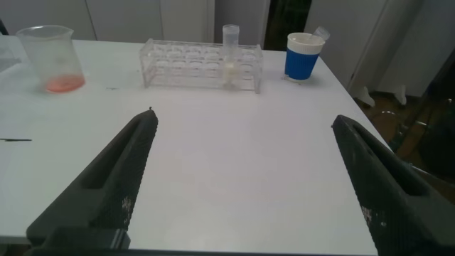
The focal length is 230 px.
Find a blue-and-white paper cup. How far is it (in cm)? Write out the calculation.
Position in the image: (306, 45)
Endpoints: (302, 79), (306, 33)
Size in the image = √((306 - 302)² + (79 - 33)²) = 46 px
Actual size ≈ 10.0 cm
Depth = focal length × actual size / size in the image = 230 × 10.0 / 46 = 50.0 cm
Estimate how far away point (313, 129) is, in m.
0.40
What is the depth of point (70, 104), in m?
0.42
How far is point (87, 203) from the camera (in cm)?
6.8
